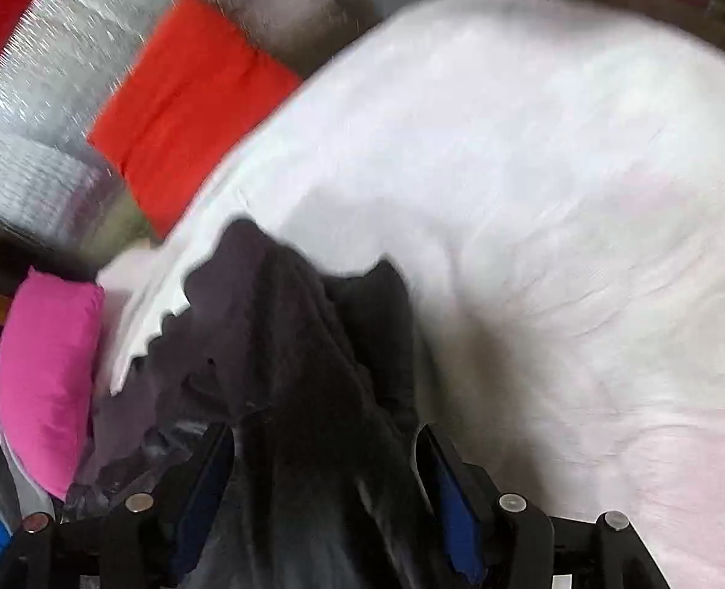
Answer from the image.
range the surface at (x=250, y=12) to the surface at (x=562, y=429): 819 mm.
range the surface at (x=349, y=100) to the surface at (x=451, y=108): 150 mm.
range the surface at (x=146, y=509) to the surface at (x=559, y=352): 162 mm.
depth of the surface at (x=451, y=108): 263 mm.
camera depth of the surface at (x=562, y=429): 134 mm.
camera range to the surface at (x=559, y=352): 150 mm.
